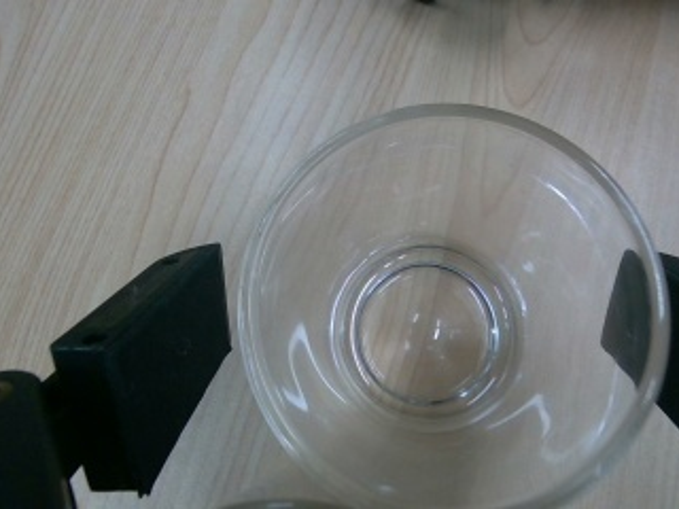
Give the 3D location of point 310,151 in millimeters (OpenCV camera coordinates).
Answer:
(-11, -40, 180)

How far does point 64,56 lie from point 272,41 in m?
0.090

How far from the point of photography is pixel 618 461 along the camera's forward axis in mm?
135

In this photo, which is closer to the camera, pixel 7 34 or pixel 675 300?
pixel 675 300

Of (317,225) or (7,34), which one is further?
(7,34)

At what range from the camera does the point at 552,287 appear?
153 millimetres

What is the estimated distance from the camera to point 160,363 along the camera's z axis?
76mm

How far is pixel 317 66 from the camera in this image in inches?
7.46

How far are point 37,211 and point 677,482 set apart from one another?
0.248m

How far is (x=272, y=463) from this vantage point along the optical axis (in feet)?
0.508

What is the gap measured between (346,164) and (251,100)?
0.167ft

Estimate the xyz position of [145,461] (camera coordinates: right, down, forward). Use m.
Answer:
(-0.029, 0.031, 0.072)

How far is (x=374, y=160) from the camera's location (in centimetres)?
17.0

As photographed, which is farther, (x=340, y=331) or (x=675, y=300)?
(x=340, y=331)

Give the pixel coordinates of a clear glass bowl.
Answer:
(448, 308)

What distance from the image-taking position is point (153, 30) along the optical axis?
8.04 inches

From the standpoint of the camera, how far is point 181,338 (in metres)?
0.082

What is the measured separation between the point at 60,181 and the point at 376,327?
0.139 m
